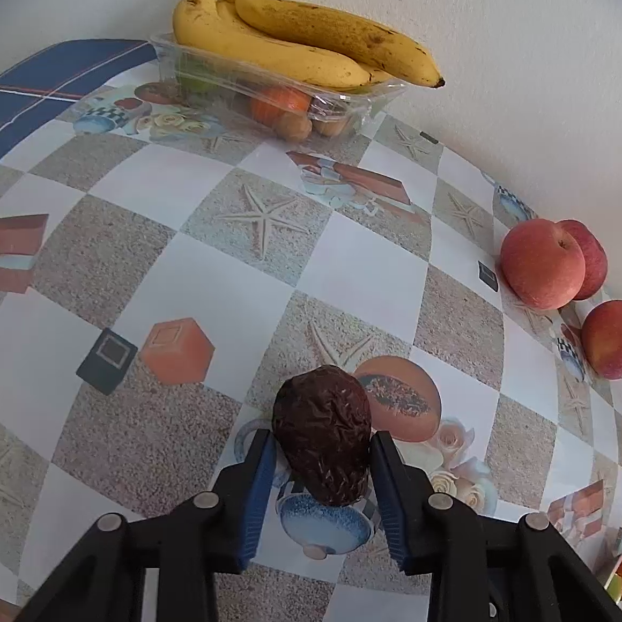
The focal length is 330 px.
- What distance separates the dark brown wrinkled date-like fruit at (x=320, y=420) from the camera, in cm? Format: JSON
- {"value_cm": 11.0}
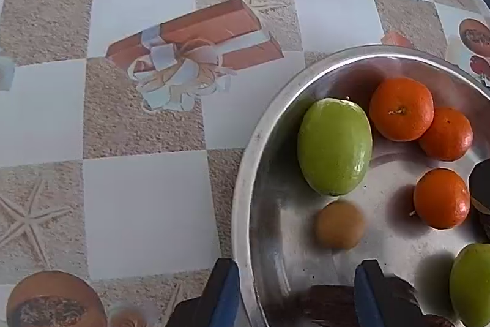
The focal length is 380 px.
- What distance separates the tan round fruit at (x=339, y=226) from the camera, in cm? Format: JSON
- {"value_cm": 19.0}
